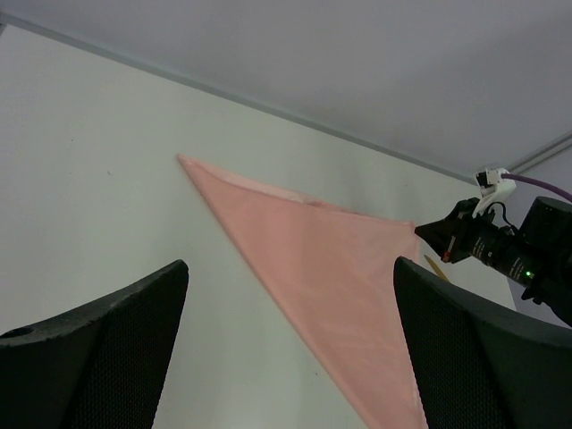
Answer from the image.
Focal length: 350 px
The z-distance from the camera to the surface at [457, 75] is 27.0 in.
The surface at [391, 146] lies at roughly 34.5 in from the camera.
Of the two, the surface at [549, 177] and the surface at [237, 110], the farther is the surface at [549, 177].
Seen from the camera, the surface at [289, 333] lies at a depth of 21.5 in.
